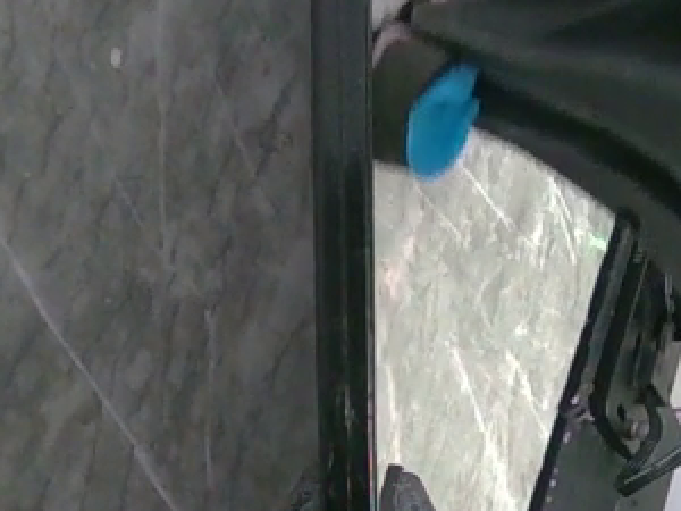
**Pixel [205, 359] to pixel [446, 430], how far, in inches? Answer in JSON.**
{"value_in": 4.7}

**How far into the scene is pixel [309, 369], counting from the camera, in inches? Answer in JSON.**
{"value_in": 11.5}

**Straight-line distance, pixel [182, 328] to pixel [568, 271], in inches? Answer in JSON.**
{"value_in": 8.7}

**In three-dimensional space, how far apart are pixel [309, 369] and pixel [51, 321], in inches? Answer in JSON.**
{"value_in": 3.5}

**Along the viewing direction, how far away is pixel [51, 321], in inches? Answer in JSON.**
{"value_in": 8.8}

**How far from the camera would you say pixel [446, 430] is, in inches? Answer in JSON.**
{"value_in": 13.7}

